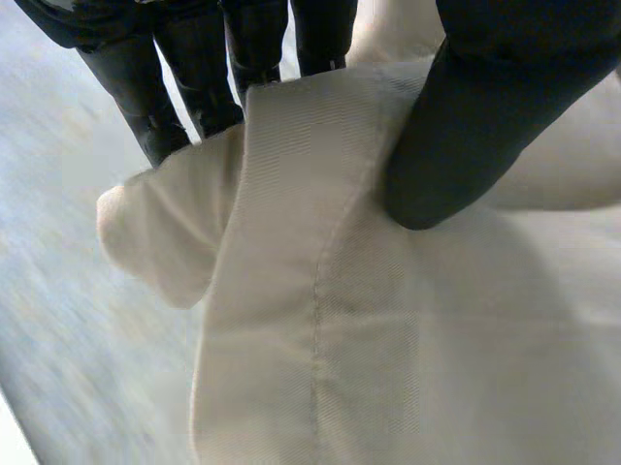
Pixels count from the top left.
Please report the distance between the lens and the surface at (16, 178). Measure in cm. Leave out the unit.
57.6
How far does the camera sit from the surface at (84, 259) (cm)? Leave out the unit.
54.3
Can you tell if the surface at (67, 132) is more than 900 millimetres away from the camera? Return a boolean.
False
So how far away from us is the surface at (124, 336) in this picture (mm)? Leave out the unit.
514
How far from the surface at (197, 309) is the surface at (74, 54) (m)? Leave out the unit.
0.491
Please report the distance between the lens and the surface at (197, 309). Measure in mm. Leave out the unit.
522
